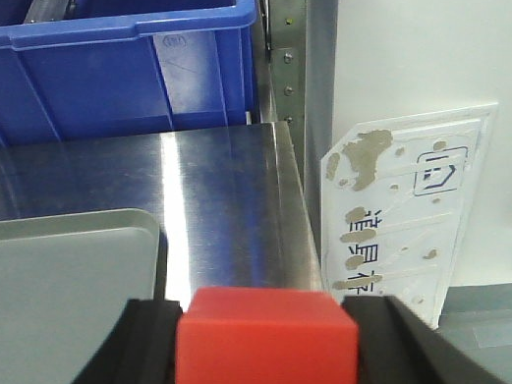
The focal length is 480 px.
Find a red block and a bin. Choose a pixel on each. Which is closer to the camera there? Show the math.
Red block: pixel (265, 382), depth ~ 8.6 cm
Bin: pixel (104, 68), depth ~ 50.6 cm
Compare the depths: 8.6 < 50.6
Answer: red block
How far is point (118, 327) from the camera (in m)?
0.097
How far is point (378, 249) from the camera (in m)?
1.042
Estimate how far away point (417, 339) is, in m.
0.089
